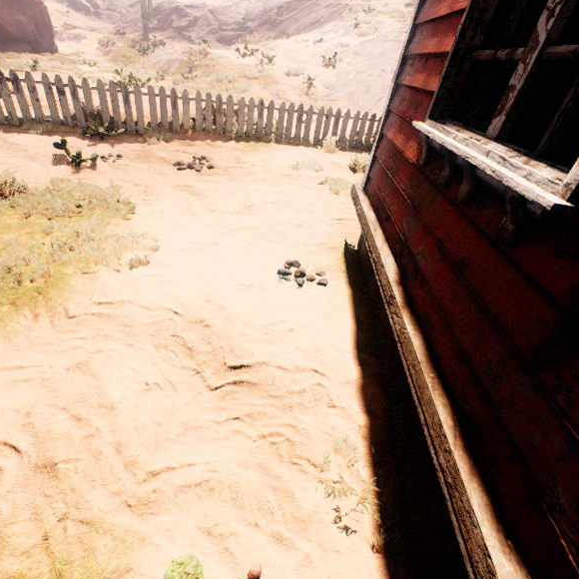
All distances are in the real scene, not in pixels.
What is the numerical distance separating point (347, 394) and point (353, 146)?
8.08 m

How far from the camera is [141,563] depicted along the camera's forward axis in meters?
1.53

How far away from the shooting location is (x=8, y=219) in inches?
146

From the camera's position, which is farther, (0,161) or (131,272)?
(0,161)

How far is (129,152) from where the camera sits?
20.6ft

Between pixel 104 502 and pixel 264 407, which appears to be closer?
pixel 104 502

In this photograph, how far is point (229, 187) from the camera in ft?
18.4

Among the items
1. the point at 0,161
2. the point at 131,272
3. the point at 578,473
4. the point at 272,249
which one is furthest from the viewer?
the point at 0,161

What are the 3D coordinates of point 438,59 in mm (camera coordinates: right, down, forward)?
(1000, -1547, 2117)

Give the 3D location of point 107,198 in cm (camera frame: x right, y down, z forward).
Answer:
(-252, -127, 434)

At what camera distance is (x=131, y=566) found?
151cm

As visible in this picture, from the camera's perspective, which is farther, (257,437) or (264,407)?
(264,407)

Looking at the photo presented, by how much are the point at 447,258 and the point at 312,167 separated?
5313 millimetres

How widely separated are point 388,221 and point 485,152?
125cm

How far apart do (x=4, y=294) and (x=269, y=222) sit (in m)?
2.91

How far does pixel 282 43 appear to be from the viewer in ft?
60.8

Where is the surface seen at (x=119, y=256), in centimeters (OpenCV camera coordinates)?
(-181, -36, 335)

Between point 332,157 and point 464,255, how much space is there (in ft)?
22.1

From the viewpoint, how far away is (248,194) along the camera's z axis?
205 inches

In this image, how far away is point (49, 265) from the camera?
3.09 m

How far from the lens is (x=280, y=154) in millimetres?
7104

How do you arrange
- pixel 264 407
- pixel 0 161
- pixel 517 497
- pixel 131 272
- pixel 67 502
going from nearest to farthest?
pixel 517 497 → pixel 67 502 → pixel 264 407 → pixel 131 272 → pixel 0 161

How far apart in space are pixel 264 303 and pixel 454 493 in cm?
228
